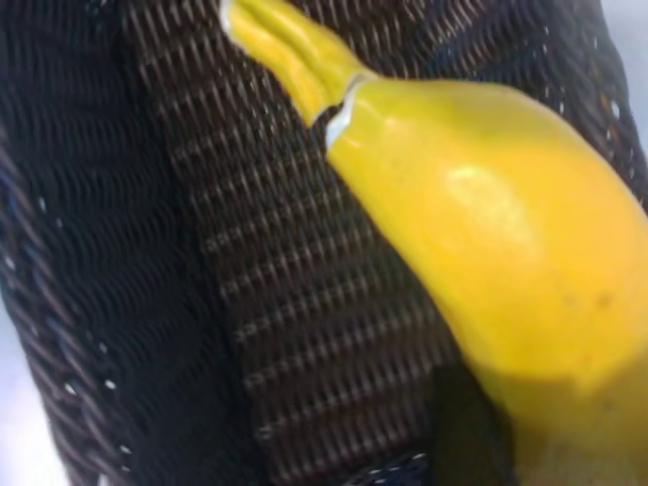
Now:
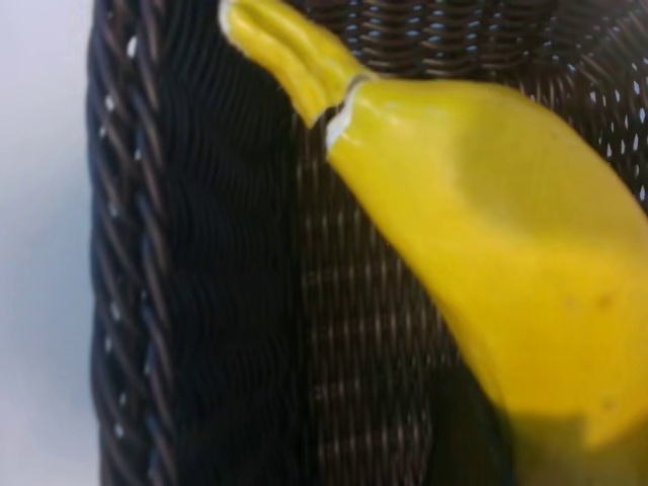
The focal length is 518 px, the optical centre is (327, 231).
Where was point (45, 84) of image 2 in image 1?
out of view
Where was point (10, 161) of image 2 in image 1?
out of view
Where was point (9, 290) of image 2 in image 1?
out of view
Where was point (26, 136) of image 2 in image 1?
out of view
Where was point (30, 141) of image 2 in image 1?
out of view
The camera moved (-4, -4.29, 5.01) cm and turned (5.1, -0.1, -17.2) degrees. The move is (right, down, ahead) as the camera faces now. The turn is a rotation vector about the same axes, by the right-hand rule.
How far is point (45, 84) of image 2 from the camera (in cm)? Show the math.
Same point in image 1: out of view, so can't triangulate
Estimated depth ~ 22.8 cm
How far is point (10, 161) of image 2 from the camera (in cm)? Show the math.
Same point in image 1: out of view, so can't triangulate
Estimated depth ~ 22.3 cm
